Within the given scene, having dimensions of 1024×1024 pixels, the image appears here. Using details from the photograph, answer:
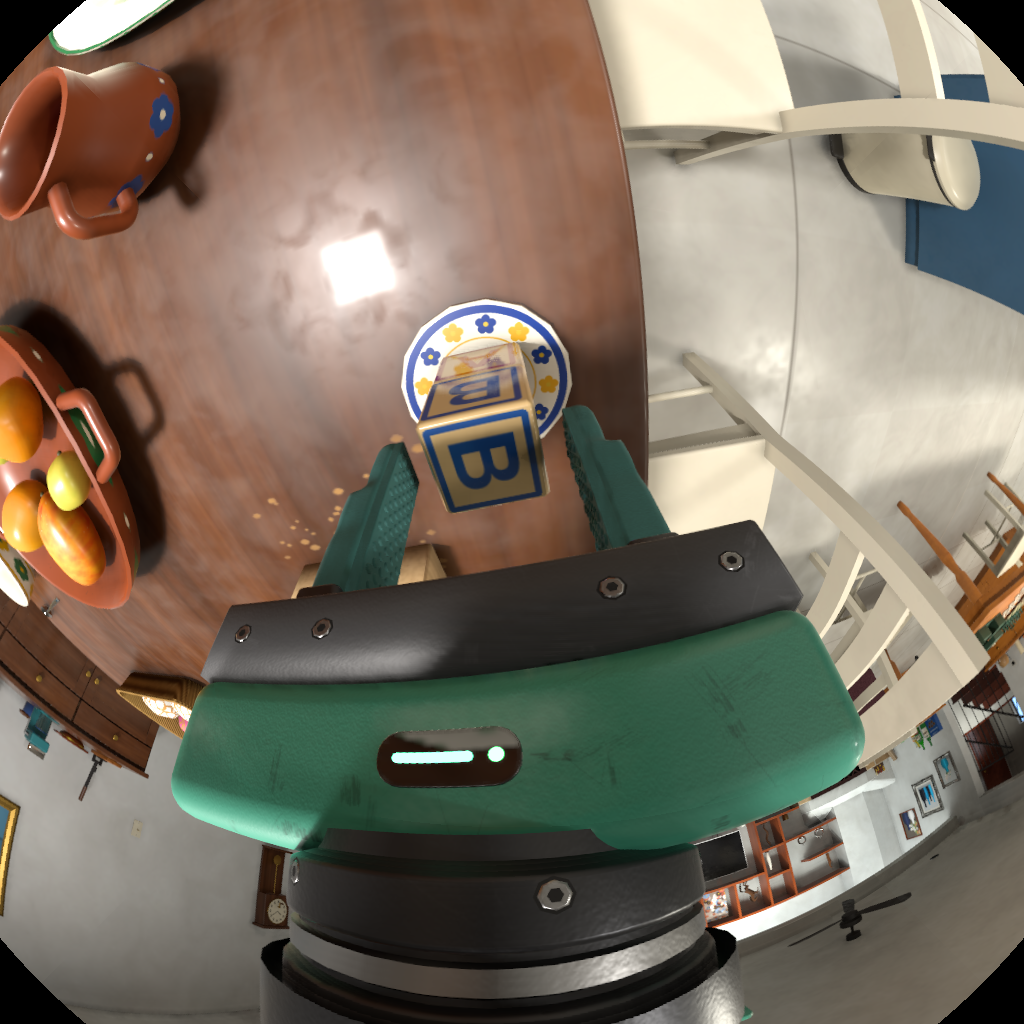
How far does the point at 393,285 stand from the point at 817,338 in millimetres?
1273

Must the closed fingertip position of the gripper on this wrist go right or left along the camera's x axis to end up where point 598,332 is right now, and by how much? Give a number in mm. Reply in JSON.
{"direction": "right", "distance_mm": 54}

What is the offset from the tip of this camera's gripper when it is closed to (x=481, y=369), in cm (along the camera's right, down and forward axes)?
(-0.3, -3.4, 0.9)

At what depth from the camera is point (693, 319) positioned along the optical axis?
0.873 metres

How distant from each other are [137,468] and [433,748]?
33.7cm

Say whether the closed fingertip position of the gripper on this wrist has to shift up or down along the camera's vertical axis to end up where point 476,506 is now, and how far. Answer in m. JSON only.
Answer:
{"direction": "down", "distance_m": 0.023}

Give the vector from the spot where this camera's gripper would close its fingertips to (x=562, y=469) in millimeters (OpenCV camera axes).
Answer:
(40, -1, 92)

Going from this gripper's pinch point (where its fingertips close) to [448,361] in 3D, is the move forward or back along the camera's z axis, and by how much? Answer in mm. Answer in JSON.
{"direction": "forward", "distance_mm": 29}

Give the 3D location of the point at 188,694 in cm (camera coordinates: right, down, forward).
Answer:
(-47.0, 26.5, 40.6)

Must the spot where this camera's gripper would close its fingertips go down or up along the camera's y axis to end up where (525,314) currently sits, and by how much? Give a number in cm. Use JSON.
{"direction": "up", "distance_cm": 7.0}

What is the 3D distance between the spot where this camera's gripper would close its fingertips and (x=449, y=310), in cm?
7.8

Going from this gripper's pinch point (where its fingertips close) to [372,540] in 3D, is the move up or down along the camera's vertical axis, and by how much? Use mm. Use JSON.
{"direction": "down", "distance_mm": 33}

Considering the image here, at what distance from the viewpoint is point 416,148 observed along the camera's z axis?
126 mm

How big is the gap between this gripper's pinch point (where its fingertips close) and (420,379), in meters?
0.073

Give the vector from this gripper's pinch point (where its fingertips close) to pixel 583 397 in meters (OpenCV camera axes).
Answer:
(0.049, -0.038, 0.063)

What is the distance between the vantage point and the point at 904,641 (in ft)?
8.421

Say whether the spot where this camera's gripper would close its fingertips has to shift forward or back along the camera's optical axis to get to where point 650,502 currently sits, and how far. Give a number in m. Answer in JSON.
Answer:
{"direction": "back", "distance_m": 0.058}

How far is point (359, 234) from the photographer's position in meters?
0.151

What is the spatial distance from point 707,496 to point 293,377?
25.90 inches

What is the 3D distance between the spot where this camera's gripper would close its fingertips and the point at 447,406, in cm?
2.4
